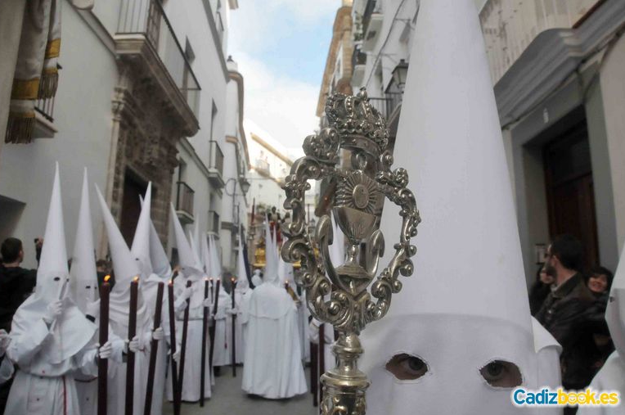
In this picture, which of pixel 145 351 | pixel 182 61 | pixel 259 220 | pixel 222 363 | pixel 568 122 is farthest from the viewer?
pixel 259 220

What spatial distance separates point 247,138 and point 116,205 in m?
32.6

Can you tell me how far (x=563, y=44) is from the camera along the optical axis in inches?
176

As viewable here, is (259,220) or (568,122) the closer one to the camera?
(568,122)

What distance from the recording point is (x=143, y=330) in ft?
13.4

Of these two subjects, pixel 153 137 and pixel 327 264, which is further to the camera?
pixel 153 137

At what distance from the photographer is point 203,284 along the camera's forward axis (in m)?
6.37

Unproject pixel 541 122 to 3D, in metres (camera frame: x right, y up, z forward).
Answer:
(2.68, 0.99, 5.40)

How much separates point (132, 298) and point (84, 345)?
413mm

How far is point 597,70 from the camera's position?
432cm

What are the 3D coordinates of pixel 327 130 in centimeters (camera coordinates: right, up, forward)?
(4, 20, 117)

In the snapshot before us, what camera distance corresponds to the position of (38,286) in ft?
9.44

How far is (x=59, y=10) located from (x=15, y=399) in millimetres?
2300

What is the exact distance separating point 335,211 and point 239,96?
76.9ft

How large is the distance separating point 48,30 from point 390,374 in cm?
212

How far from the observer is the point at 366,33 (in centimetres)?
1376

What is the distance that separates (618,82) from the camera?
4.02m

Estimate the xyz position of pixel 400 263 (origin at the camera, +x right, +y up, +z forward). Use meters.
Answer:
(0.23, -0.15, 1.23)

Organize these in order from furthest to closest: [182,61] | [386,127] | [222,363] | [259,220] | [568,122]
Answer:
[259,220] > [182,61] > [222,363] > [568,122] > [386,127]

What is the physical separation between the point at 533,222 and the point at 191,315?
460 cm

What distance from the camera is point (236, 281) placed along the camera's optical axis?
352 inches

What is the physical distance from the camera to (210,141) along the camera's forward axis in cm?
1634
